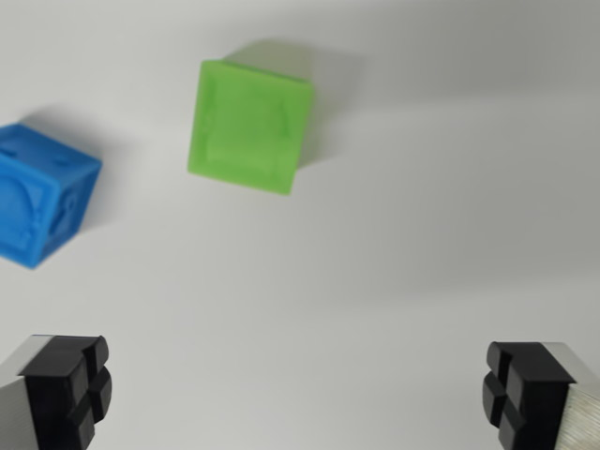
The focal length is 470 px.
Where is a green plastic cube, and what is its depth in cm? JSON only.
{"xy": [253, 112], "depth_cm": 22.7}
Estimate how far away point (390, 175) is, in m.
0.29
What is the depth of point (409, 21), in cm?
26.4
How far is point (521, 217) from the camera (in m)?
0.30
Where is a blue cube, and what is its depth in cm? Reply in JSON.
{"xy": [47, 177], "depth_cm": 23.8}
